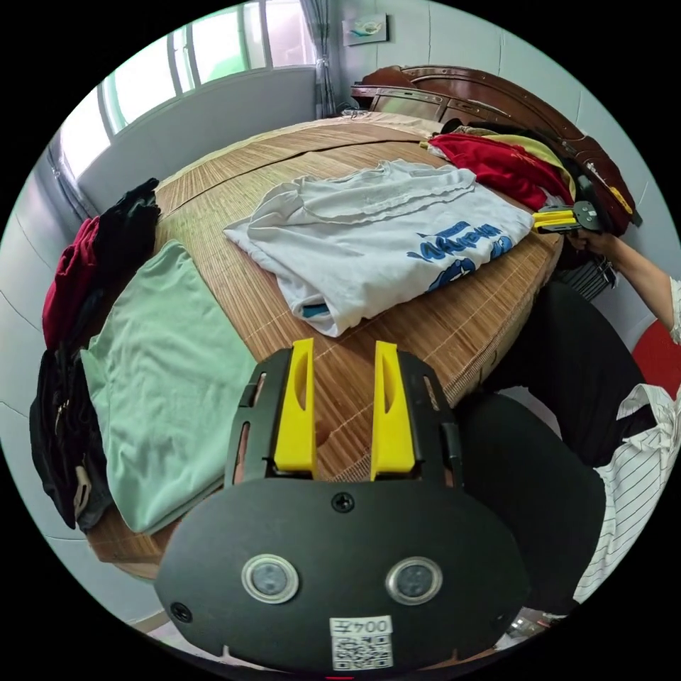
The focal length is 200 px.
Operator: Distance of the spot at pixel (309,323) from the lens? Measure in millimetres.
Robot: 241 mm.
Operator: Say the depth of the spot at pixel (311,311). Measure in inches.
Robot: 9.2 in.
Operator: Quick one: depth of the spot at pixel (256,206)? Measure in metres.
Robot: 0.381 m.
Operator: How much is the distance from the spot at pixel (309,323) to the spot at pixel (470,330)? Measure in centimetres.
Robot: 21.3 cm.
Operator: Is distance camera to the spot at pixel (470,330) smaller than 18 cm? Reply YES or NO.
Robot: NO.
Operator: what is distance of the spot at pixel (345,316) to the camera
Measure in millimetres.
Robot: 207 mm.
